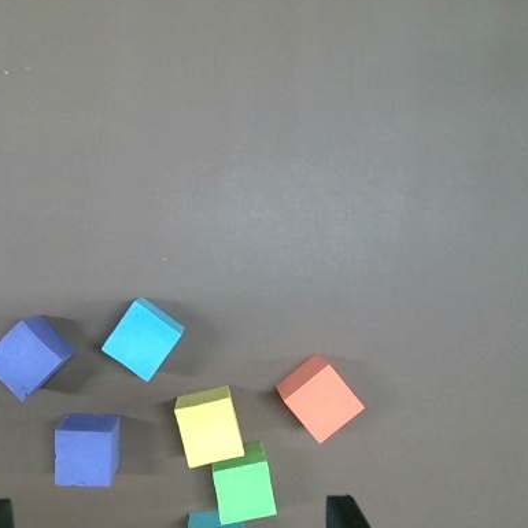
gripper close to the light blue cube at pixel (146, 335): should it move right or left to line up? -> left
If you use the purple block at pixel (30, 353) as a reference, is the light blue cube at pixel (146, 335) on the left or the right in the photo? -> right
